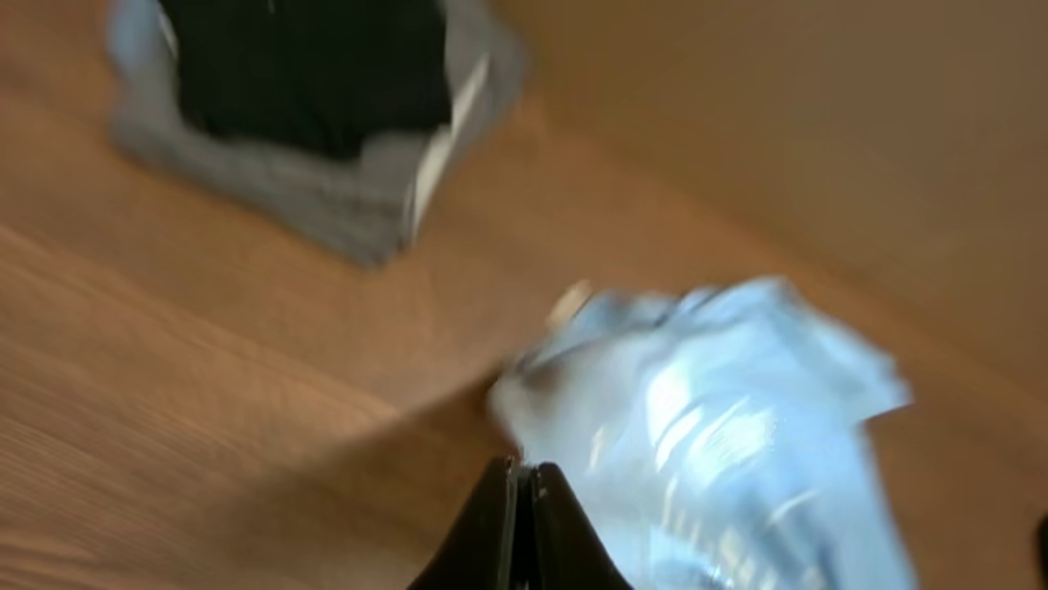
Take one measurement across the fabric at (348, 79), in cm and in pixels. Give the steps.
Real size ≈ 19.1 cm
Opposite edges: (179, 79), (446, 79)
Apparent size = 446 − 179 = 267 px
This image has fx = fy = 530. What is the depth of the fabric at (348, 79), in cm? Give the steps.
Distance from the camera = focal length × real size ÷ apparent size = 530 × 19.1 ÷ 267 = 37.9 cm
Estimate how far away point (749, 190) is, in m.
0.596
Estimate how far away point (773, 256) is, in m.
0.633
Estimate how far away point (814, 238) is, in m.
0.622
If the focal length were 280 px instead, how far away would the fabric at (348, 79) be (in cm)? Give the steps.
Distance from the camera = focal length × real size ÷ apparent size = 280 × 19.1 ÷ 267 = 20.0 cm
